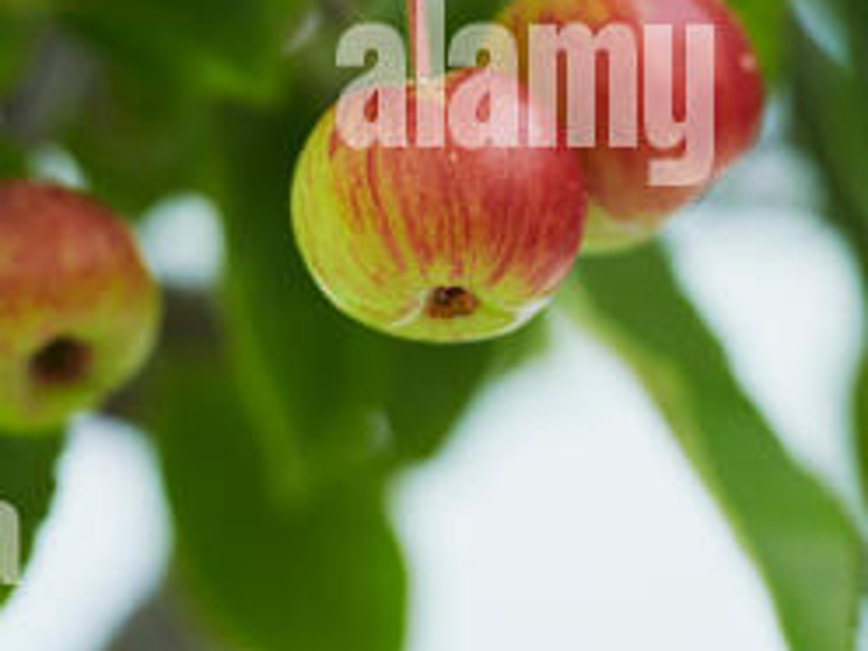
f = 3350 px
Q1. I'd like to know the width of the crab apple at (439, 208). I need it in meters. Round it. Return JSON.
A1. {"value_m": 0.03}

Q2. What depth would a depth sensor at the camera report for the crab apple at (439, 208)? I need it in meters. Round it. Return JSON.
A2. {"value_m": 0.35}

